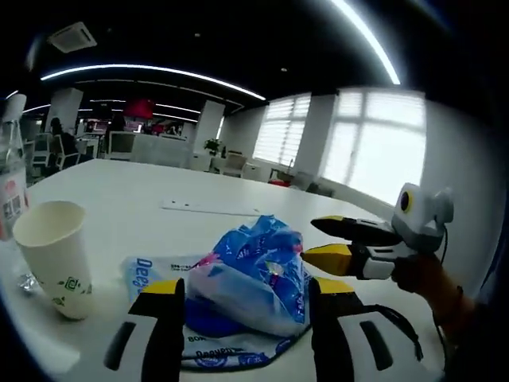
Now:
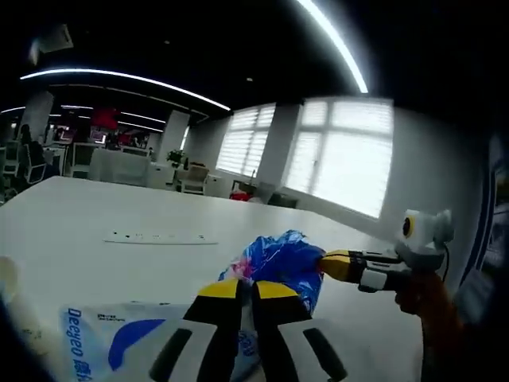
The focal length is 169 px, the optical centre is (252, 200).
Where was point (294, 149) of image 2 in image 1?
[331, 139]
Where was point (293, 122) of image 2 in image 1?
[329, 113]
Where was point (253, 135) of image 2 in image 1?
[289, 125]
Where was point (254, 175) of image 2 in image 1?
[291, 164]
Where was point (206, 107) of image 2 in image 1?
[240, 97]
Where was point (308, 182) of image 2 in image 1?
[345, 173]
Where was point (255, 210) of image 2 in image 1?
[294, 195]
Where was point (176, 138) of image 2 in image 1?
[212, 128]
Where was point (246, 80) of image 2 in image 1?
[281, 70]
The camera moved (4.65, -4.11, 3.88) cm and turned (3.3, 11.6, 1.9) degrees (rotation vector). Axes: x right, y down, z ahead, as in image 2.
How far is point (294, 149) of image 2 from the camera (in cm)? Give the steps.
Match in image 1: (331, 139)
Lens distortion: too large to triangulate
Estimated depth ≈ 287.4 cm
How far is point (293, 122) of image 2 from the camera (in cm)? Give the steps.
Match in image 1: (329, 113)
Lens distortion: too large to triangulate
Estimated depth ≈ 284.5 cm
